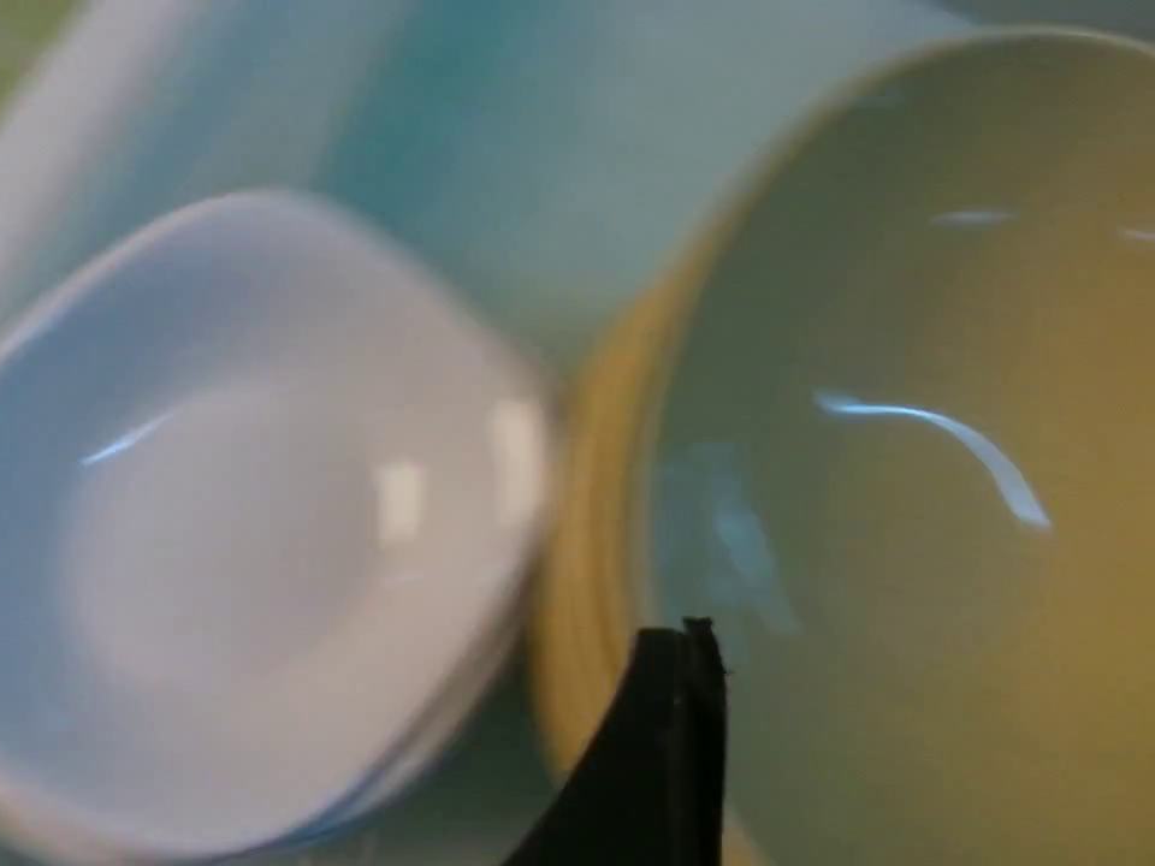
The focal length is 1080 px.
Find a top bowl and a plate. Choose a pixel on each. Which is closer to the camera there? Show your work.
Top bowl: at (989, 420), depth ~ 32.0 cm
Plate: at (207, 541), depth ~ 26.1 cm
Comparison: 26.1 < 32.0
Closer to the camera: plate
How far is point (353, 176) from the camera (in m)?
0.394
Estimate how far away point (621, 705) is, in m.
0.101
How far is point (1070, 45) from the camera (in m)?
0.244
